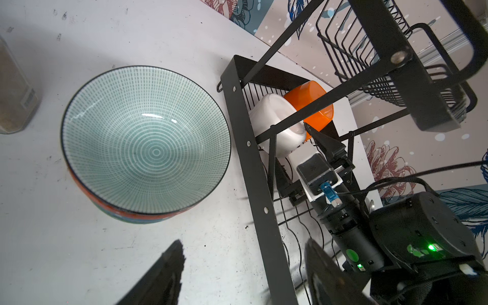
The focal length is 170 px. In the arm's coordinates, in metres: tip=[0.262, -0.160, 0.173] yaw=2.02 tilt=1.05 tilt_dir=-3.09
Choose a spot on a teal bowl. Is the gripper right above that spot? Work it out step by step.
Teal bowl: pixel (146, 136)
Spot straight below the gripper: (169, 244)
Gap right in the picture ≈ -0.055 m
Gap up in the picture ≈ 0.088 m
Picture right, in the arm's axes = (cos(yaw), sin(yaw)) = (cos(2.02), sin(2.02)) = (-0.434, 0.901)
Picture up, in the arm's axes = (-sin(yaw), cos(yaw)) = (-0.901, -0.434)
Move = gap right · picture right + gap up · picture up = -0.055 · (-0.434, 0.901) + 0.088 · (-0.901, -0.434) = (-0.055, -0.088) m
New position = tip + move = (0.262, -0.160) + (-0.055, -0.088) = (0.207, -0.248) m
Distance to move = √((-0.055)² + (-0.088)²) = 0.104 m
Lined up (within 0.02 m)? 0.104 ≥ 0.02, so no
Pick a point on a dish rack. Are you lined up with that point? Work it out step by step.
Dish rack: pixel (377, 64)
Spot straight below the gripper: (169, 244)
Gap right in the picture ≈ 0.086 m
Gap up in the picture ≈ 0.124 m
Picture right, in the arm's axes = (cos(yaw), sin(yaw)) = (cos(2.02), sin(2.02)) = (-0.434, 0.901)
Picture up, in the arm's axes = (-sin(yaw), cos(yaw)) = (-0.901, -0.434)
Move = gap right · picture right + gap up · picture up = 0.086 · (-0.434, 0.901) + 0.124 · (-0.901, -0.434) = (-0.149, 0.024) m
New position = tip + move = (0.262, -0.160) + (-0.149, 0.024) = (0.113, -0.136) m
Distance to move = √((-0.149)² + 0.024²) = 0.151 m
Lined up (within 0.02 m)? 0.151 ≥ 0.02, so no
